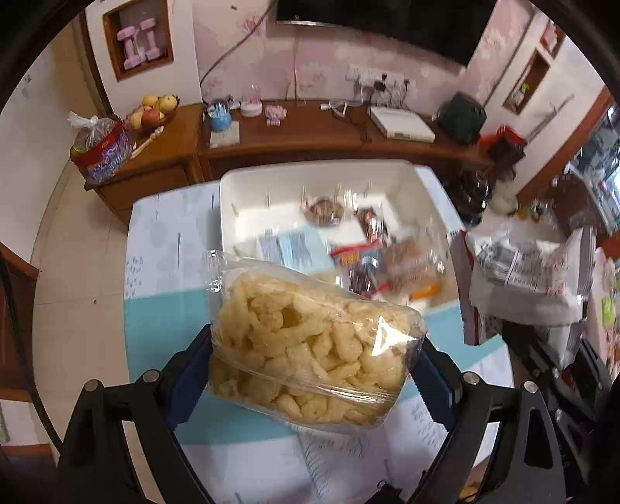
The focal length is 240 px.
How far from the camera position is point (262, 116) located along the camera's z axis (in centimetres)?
93.3

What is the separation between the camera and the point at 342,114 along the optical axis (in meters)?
1.006

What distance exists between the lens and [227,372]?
87 mm

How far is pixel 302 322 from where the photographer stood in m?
0.085

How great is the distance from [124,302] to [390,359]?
38.2 centimetres

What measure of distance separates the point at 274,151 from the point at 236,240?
2.259 feet

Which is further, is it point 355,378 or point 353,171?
point 353,171

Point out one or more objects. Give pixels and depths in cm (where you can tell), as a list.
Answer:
- sideboard (310,132): 91.1 cm
- tablecloth (163,318): 29.1 cm
- bin (229,217)

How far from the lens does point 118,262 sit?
942 mm

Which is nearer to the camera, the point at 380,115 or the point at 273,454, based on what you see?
the point at 273,454

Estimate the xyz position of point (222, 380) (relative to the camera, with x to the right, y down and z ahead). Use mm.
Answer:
(-36, 49, 87)

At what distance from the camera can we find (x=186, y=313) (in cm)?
29.9

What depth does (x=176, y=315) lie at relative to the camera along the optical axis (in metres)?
0.296

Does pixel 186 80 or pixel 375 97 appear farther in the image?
pixel 375 97

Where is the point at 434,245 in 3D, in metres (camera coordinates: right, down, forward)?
(0.177, -0.024, 0.303)

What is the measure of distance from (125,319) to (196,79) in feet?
3.258

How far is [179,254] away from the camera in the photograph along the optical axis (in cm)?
33.2

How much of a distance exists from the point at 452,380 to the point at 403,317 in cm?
3.3
